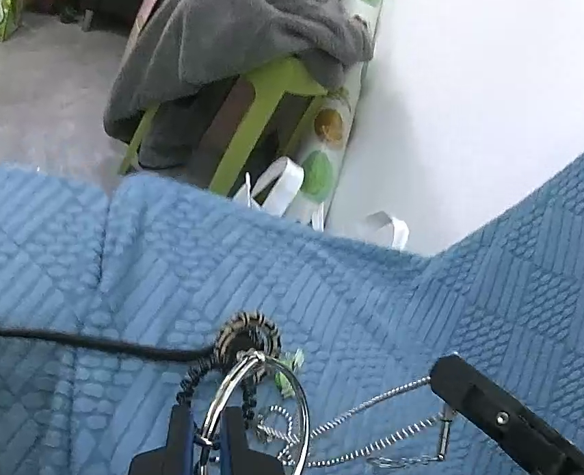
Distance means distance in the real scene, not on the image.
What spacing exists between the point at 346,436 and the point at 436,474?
114 mm

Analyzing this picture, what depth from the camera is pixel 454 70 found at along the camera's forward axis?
673 millimetres

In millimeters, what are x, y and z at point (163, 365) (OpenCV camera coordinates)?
(-76, 77, 236)

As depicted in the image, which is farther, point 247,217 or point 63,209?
point 247,217

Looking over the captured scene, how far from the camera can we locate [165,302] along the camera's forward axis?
266mm

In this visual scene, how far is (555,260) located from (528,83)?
0.31 metres

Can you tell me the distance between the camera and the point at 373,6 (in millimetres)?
887

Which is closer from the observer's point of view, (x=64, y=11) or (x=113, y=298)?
(x=113, y=298)

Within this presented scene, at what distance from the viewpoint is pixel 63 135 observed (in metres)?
0.90

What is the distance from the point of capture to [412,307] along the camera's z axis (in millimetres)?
440

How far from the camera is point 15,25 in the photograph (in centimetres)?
108.7

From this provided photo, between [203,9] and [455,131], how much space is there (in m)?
0.46

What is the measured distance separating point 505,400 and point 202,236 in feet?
0.81

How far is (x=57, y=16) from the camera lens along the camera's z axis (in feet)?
4.23

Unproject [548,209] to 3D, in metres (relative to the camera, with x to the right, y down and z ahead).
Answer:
(0.273, -0.041, 0.386)

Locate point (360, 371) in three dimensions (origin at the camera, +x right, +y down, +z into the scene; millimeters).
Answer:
(61, 109, 340)

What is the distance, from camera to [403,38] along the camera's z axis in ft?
2.68

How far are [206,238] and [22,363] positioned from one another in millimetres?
172

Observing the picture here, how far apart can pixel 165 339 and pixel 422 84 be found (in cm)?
69.7

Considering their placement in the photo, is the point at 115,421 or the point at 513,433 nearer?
the point at 513,433

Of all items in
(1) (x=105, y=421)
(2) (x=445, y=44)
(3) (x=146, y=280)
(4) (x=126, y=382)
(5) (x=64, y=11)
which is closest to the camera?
(1) (x=105, y=421)

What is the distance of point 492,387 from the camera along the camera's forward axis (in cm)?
15.3

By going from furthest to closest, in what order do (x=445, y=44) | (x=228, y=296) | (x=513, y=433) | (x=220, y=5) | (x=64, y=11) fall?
(x=64, y=11) > (x=445, y=44) > (x=220, y=5) > (x=228, y=296) > (x=513, y=433)
